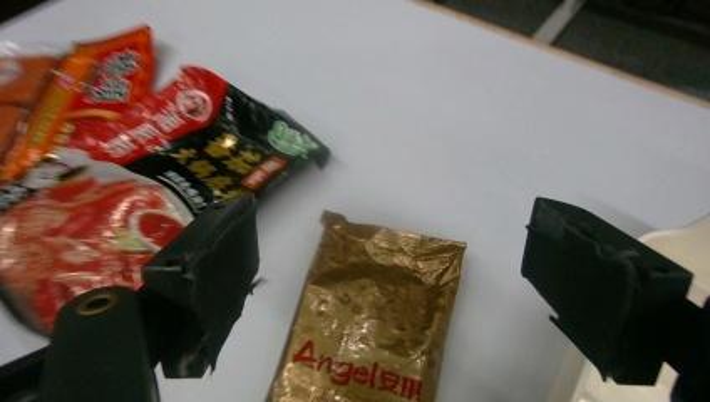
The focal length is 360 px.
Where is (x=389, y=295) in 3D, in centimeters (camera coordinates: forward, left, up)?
(20.6, -2.0, -5.3)

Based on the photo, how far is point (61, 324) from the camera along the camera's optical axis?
0.190 ft

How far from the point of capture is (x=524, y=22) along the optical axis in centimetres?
146.1

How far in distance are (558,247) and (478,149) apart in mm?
224

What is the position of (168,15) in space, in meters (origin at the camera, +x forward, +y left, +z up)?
(0.394, 0.202, 0.203)

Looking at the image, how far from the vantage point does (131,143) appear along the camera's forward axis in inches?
10.54

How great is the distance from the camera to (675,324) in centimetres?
6.3

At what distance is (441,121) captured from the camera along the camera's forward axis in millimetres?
309

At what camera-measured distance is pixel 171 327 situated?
2.68 inches

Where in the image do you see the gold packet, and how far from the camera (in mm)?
[369, 324], 194 mm

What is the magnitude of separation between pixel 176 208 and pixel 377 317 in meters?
0.143

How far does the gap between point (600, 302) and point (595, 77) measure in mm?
350

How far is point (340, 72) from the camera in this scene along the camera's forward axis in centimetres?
34.3

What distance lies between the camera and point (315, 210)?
264 millimetres

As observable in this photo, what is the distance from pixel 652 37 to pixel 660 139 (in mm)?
1537

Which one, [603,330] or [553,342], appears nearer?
[603,330]

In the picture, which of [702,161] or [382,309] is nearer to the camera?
[382,309]

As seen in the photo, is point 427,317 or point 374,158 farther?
point 374,158
